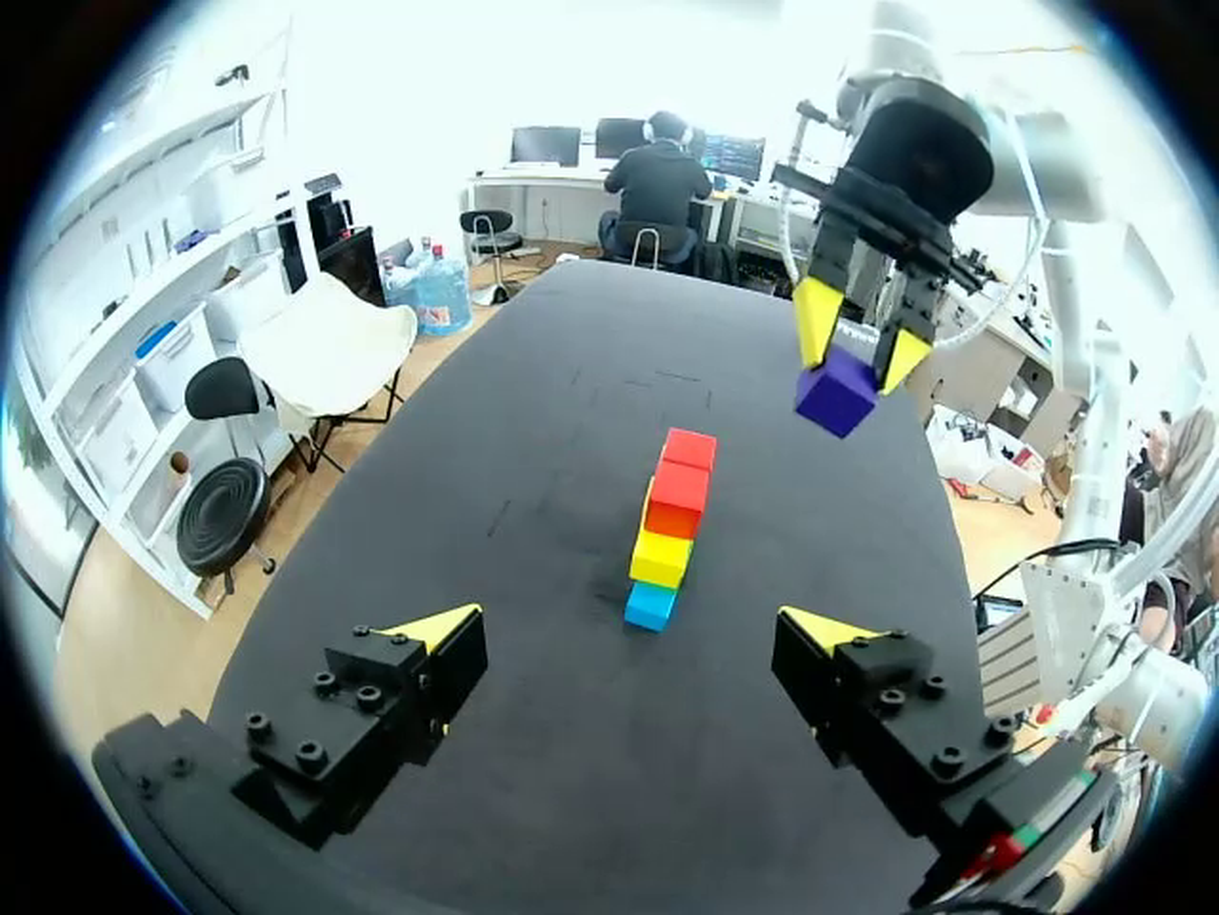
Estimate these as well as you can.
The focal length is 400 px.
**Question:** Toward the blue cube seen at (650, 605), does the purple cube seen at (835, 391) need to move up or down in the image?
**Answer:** down

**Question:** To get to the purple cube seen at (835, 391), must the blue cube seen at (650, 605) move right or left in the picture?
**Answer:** right

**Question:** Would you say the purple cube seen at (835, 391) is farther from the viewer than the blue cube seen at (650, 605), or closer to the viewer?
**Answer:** closer

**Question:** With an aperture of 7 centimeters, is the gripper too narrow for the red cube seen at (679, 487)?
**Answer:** No.

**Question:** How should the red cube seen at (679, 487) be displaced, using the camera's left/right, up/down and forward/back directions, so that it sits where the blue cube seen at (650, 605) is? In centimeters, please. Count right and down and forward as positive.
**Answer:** [-1.3, 8.4, 4.1]

